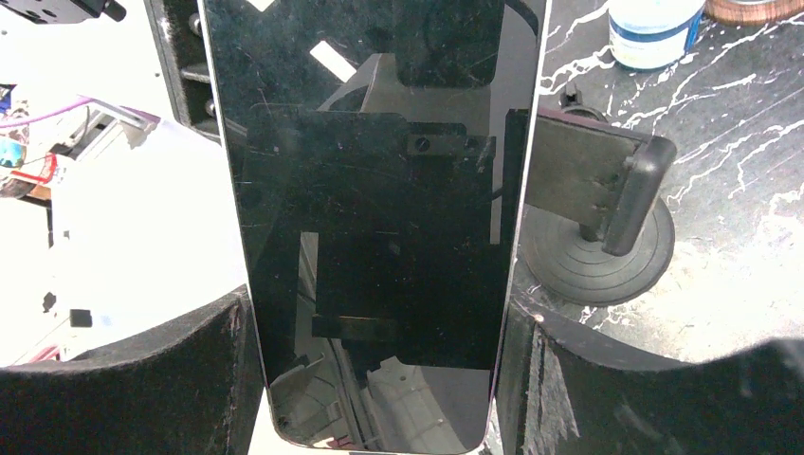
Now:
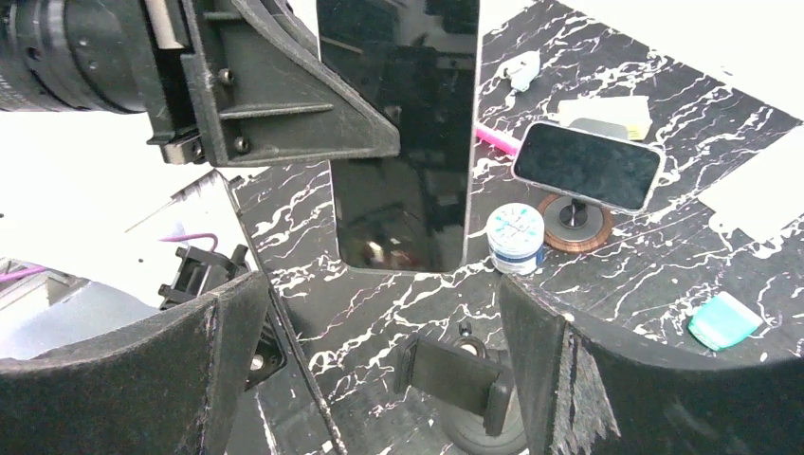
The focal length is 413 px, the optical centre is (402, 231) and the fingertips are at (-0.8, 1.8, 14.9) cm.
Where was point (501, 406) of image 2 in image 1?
[643, 197]
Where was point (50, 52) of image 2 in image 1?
out of view
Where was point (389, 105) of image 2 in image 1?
out of view
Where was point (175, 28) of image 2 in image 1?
out of view
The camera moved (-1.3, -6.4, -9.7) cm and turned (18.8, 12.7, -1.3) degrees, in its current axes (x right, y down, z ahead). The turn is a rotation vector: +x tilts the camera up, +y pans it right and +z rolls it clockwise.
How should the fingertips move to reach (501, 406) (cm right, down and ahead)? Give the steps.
Match in image 1: (643, 197)
Lens distortion: small
Without the rotation = (643, 197) rotated by (-18.8, -12.7, 1.3) degrees = (536, 336)
Parallax in y = 336 - 406 = -70 px
Pixels from centre = 336 - 231 = 105 px
Depth = (focal length * move down - pixels from centre * move ahead) / parallax = (413 * (-6.4) - 105 * (-9.7)) / (-70) = (-2643.2 - (-1018.5)) / (-70) = -1624.7 / (-70) = 23.2 cm
Right of the camera = (x - centre x) * depth / focal length = (501 - 402) * 23.2 / 413 = 5.6 cm
Down from the camera = (y - centre y) * depth / focal length = (406 - 231) * 23.2 / 413 = 9.8 cm
From the fingertips = (right, down, depth) - fingertips = (5.6, 9.8, 23.2) - (-0.8, 1.8, 14.9) = (6.4, 8.0, 8.3) cm
Between the fingers? no
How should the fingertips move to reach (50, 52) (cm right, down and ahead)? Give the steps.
Match in image 1: out of view, so can't triangulate
Estimated depth ≈ 17.0 cm
Right of the camera ≈ -14.7 cm
Down from the camera ≈ -7.5 cm
From the fingertips = (right, down, depth) - fingertips = (-14.7, -7.5, 17.0) - (-0.8, 1.8, 14.9) = (-13.9, -9.3, 2.1) cm
Between the fingers? no
